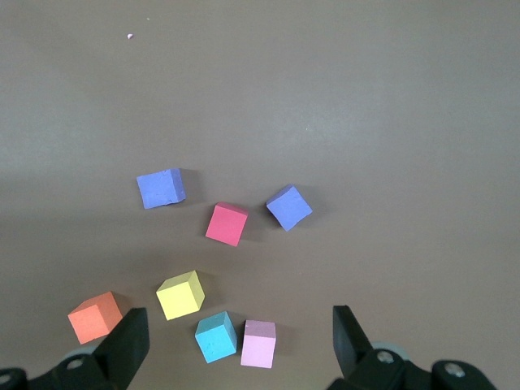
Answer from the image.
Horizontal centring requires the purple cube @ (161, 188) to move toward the right.
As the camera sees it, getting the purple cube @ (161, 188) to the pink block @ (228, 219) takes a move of 12 centimetres right, 5 centimetres down and 0 centimetres forward.
